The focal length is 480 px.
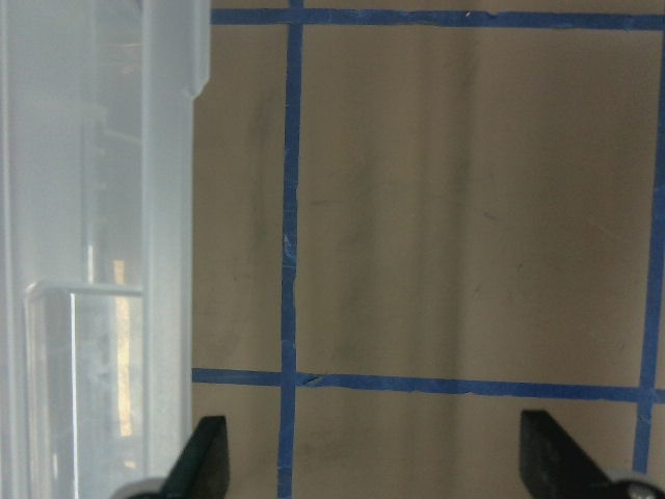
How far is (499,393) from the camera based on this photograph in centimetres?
32.7

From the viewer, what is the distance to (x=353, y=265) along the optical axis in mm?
325

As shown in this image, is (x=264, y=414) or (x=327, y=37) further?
(x=264, y=414)

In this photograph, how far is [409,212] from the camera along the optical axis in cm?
32.1

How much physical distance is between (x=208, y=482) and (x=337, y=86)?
25.7 centimetres

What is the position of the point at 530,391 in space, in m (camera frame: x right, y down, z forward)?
(0.132, 0.096, 0.326)

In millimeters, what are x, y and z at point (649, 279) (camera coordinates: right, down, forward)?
(208, 19, 317)

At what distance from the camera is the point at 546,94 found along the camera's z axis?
31.1 cm

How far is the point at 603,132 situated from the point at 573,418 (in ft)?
0.626

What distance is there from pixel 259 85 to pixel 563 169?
0.678 ft

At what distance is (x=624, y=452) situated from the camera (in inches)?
12.85

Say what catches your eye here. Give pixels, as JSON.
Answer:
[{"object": "box wall", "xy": [94, 207]}]

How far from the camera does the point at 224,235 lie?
0.327 meters

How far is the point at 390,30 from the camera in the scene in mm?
313

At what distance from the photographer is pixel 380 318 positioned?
1.073 feet

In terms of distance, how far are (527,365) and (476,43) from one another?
0.705 feet
